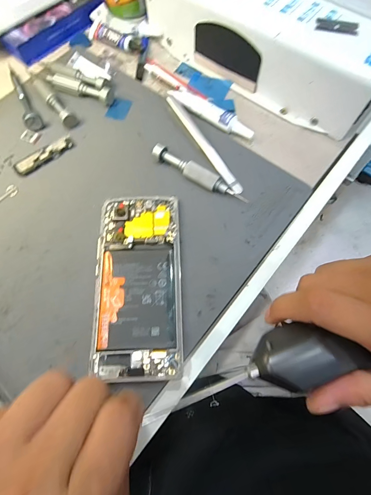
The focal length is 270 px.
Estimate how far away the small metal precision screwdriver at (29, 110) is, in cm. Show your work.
Opposite edges: (9, 68), (43, 129)
Actual size across the view ≈ 8.0 cm
Size in pixels = √((43 − 9)² + (129 − 68)²) = 70 px
Depth = focal length × actual size ÷ size in pixels = 270 × 8.0 ÷ 70 = 30.9 cm
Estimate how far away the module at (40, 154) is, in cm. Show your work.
Opposite edges: (15, 172), (72, 139)
Actual size across the view ≈ 6.9 cm
Size in pixels = √((72 − 15)² + (172 − 139)²) = 66 px
Depth = focal length × actual size ÷ size in pixels = 270 × 6.9 ÷ 66 = 28.2 cm
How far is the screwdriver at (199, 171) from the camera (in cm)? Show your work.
Opposite edges: (152, 149), (248, 202)
Actual size across the view ≈ 10.7 cm
Size in pixels = √((248 − 152)² + (202 − 149)²) = 110 px
Depth = focal length × actual size ÷ size in pixels = 270 × 10.7 ÷ 110 = 26.3 cm
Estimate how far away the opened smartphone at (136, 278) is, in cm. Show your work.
Opposite edges: (133, 198), (133, 382)
Actual size across the view ≈ 15.8 cm
Size in pixels = 382 − 198 = 184 px
Depth = focal length × actual size ÷ size in pixels = 270 × 15.8 ÷ 184 = 23.2 cm
